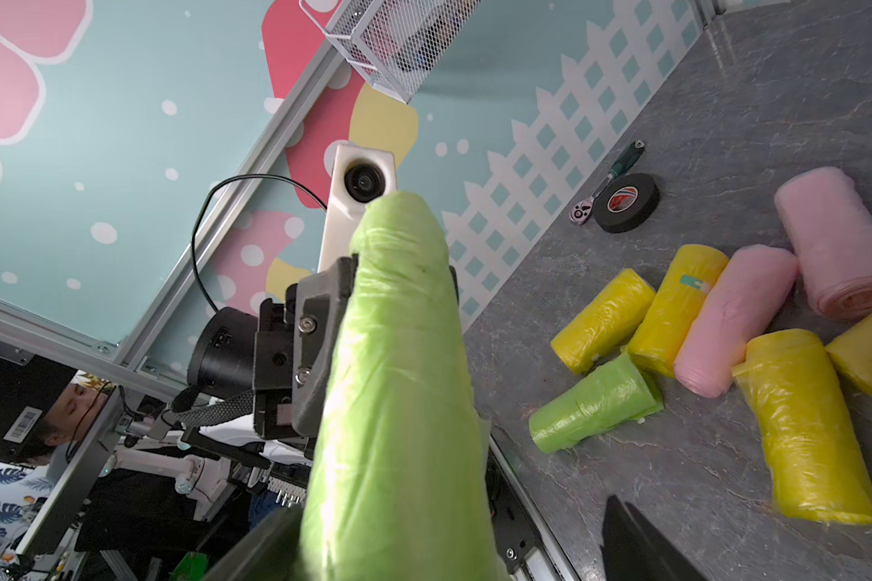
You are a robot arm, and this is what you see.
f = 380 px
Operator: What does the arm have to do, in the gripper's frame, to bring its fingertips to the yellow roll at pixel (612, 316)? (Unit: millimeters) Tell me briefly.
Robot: It's 193 millimetres right, 109 millimetres down and 346 millimetres forward.
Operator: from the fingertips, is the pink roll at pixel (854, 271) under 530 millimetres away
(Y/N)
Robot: Y
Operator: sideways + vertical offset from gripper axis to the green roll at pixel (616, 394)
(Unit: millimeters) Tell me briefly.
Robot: Shift 176 millimetres right and 156 millimetres down.
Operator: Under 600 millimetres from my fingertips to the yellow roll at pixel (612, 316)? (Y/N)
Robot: Y
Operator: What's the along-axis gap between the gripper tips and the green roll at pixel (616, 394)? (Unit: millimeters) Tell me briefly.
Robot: Close to 266 millimetres.
